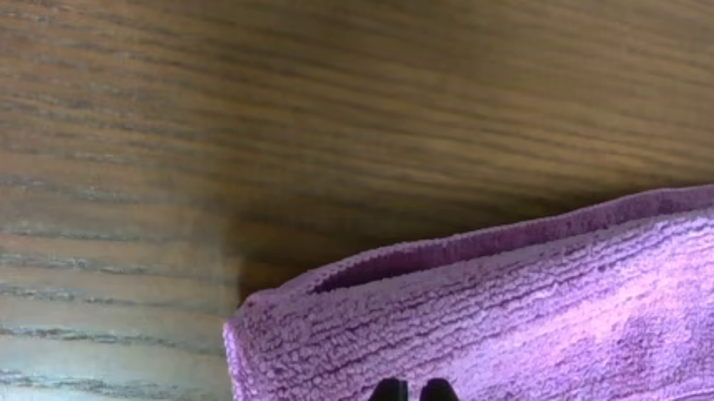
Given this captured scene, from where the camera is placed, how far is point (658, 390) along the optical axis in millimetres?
215

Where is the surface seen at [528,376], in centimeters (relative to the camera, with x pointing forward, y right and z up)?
(20.0, 6.6, -6.8)

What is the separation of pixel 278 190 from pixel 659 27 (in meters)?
0.179

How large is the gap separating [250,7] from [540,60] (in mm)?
111

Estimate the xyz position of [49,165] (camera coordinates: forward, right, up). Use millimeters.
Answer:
(165, -89, 10)

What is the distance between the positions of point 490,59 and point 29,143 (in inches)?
6.07

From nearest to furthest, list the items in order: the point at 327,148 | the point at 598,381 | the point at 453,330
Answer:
the point at 453,330 → the point at 327,148 → the point at 598,381

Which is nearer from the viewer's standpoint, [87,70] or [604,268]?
[87,70]

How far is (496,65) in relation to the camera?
8.04 inches

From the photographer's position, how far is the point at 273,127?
0.599 ft

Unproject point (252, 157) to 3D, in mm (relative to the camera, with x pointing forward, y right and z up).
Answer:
(181, -34, 14)

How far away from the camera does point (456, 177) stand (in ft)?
0.661

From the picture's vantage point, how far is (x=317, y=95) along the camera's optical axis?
186mm

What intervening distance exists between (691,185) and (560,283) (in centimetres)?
10.6

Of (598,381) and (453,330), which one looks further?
(598,381)

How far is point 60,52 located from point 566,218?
18.2cm

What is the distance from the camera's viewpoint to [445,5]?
0.647 feet

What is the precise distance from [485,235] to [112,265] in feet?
0.414

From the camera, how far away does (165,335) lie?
176 millimetres

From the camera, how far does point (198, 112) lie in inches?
6.93

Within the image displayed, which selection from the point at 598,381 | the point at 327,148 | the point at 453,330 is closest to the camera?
the point at 453,330

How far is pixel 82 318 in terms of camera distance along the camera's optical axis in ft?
0.555

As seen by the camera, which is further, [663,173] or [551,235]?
[663,173]
